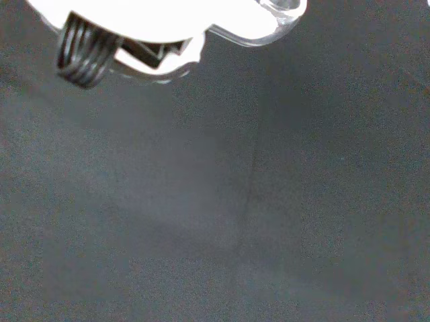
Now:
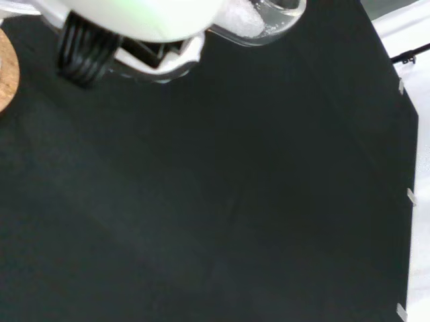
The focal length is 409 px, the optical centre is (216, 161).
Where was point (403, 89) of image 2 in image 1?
out of view
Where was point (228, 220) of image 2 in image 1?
[251, 169]
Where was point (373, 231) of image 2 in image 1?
out of view
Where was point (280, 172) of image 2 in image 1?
[302, 112]
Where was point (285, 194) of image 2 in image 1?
[315, 133]
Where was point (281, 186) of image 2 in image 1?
[307, 126]
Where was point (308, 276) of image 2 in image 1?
[372, 211]
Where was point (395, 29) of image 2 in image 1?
out of view
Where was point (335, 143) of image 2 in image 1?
[364, 73]
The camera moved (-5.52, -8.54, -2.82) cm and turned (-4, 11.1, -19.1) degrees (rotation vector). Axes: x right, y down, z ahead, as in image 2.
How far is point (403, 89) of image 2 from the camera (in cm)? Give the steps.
Match in image 1: out of view, so can't triangulate
Depth by eye ≈ 97.5 cm
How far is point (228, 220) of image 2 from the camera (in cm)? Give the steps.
Match in image 1: (251, 169)
Lens distortion: small
With the camera's turn undone = (251, 169) rotated by (4, -11.1, 19.1) degrees = (173, 139)
Shift in y = 139 - 220 = -81 px
Pixels from centre = 139 - 161 = -22 px
Depth = (focal length * move down - pixels from centre * move ahead) / shift = (409 * (-8.54) - (-22) * (-2.82)) / (-81) = (-3492.86 - 62.04) / (-81) = -3554.9 / (-81) = 43.9 cm
